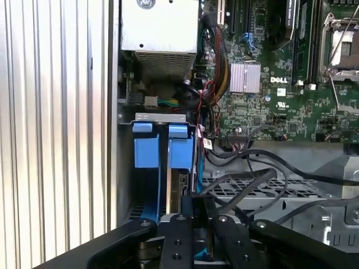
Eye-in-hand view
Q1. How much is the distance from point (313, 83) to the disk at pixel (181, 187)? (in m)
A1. Looks like 0.258 metres.

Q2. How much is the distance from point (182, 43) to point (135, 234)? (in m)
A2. Looks like 0.148 metres.

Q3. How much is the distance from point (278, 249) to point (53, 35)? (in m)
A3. Looks like 0.386 metres.

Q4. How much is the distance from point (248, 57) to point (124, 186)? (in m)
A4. Looks like 0.248 metres.

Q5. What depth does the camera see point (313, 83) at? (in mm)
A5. 320 millimetres or so.

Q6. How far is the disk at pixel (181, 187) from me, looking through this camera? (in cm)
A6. Around 20.5 centimetres.

